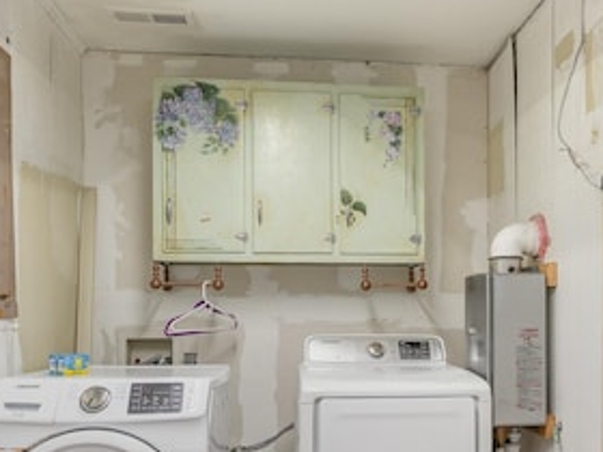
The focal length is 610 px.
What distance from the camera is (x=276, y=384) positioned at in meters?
2.87

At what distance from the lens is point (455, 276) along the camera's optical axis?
2.96 meters

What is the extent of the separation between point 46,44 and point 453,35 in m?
1.68

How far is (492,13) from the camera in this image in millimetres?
2563

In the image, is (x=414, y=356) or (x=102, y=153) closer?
(x=414, y=356)

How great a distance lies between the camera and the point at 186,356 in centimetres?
285

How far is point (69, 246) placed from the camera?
2.78 m

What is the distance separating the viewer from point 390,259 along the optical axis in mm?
2725

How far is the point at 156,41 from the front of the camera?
9.76ft

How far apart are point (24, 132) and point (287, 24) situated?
1.13 meters

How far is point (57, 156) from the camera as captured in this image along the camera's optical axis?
2698 millimetres

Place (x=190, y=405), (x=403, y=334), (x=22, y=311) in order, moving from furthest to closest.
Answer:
(x=403, y=334) > (x=22, y=311) > (x=190, y=405)

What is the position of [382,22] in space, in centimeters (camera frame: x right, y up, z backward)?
(36, 84, -269)

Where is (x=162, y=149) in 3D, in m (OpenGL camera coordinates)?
(-0.58, 0.31, -2.76)

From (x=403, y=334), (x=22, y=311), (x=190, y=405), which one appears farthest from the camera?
(x=403, y=334)

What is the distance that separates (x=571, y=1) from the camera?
216 cm

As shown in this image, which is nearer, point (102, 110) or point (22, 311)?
point (22, 311)

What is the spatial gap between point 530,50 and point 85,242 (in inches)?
82.9

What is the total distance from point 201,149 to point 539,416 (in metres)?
1.78

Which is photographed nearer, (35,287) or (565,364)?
(565,364)

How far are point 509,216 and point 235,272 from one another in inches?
51.2

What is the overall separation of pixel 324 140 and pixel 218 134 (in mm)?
456

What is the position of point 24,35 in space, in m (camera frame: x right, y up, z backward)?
(-0.98, 0.66, -2.44)
